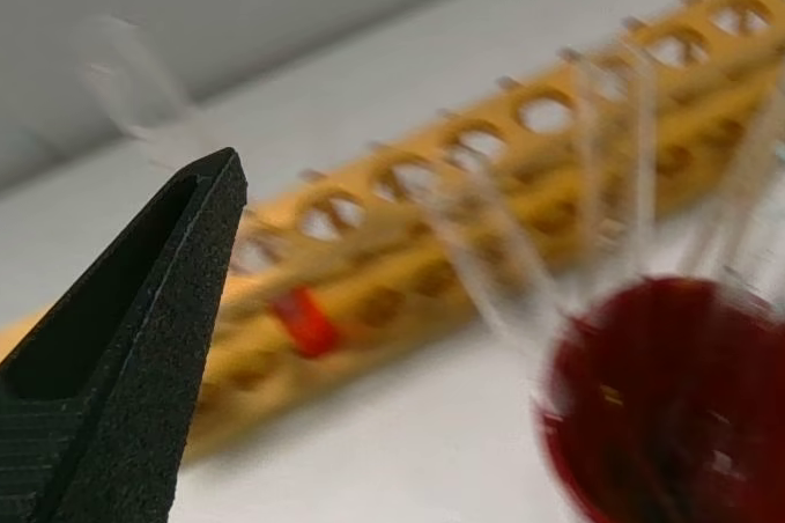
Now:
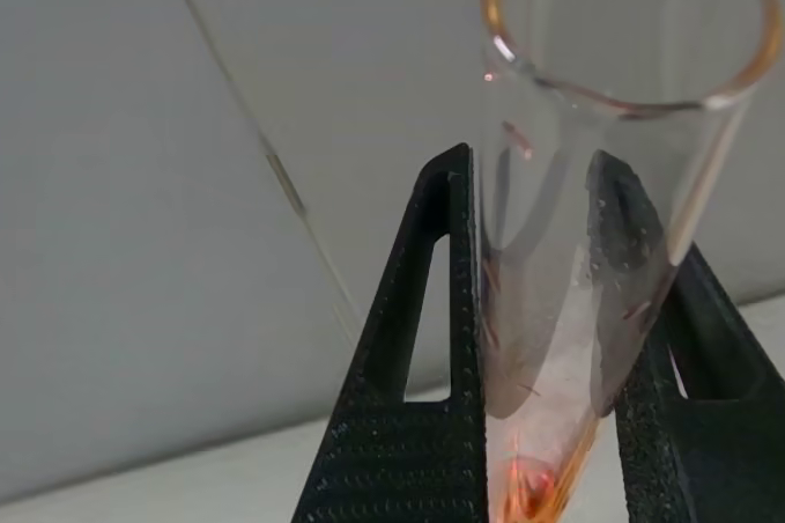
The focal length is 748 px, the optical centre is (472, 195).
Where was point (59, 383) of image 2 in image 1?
out of view
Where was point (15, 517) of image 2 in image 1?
out of view
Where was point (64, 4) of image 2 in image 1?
out of view
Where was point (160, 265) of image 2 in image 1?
out of view
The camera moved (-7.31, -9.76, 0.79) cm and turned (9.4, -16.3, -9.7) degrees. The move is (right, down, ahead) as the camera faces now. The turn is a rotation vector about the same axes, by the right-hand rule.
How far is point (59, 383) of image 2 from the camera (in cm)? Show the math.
Same point in image 1: out of view, so can't triangulate
Depth by eye ≈ 45.9 cm
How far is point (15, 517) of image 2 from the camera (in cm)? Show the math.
Same point in image 1: out of view, so can't triangulate
Depth by eye ≈ 49.9 cm
